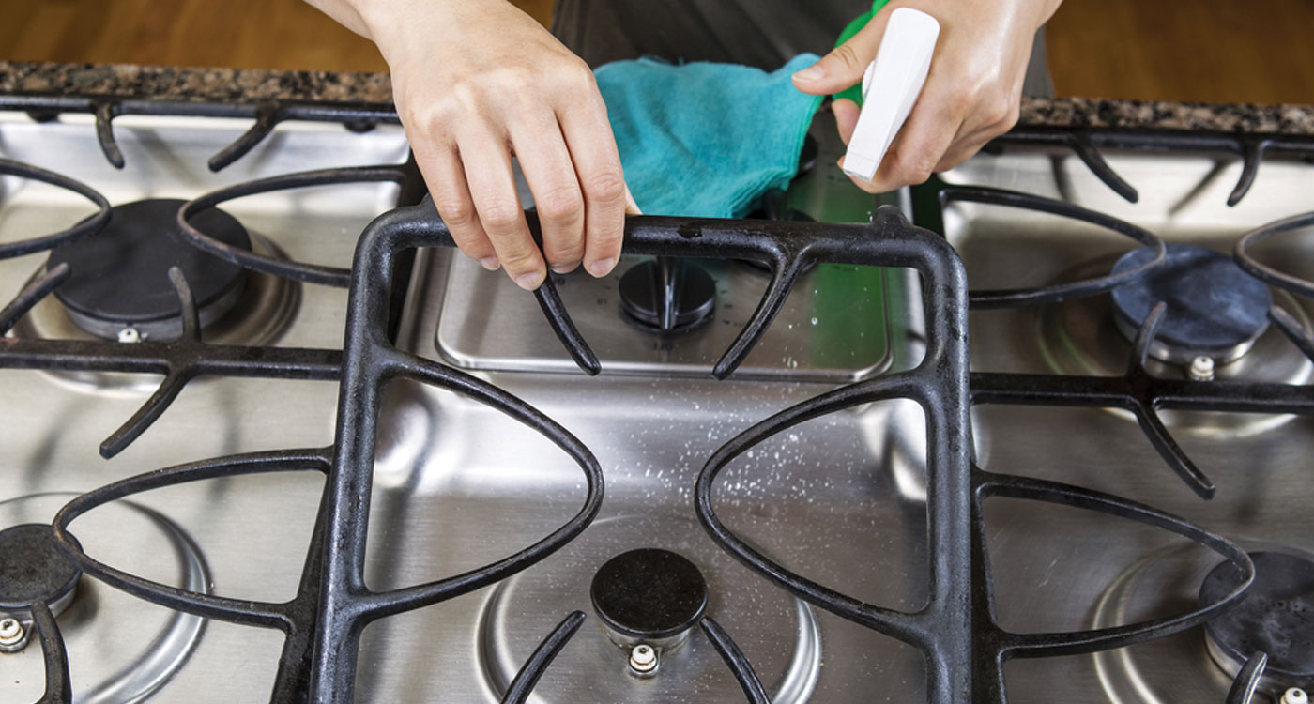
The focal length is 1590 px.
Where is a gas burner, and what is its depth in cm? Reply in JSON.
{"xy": [221, 328], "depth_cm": 85.6}
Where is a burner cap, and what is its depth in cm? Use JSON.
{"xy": [144, 269], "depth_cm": 85.7}
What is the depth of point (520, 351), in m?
0.84
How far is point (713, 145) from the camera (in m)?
0.88
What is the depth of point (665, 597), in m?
0.73
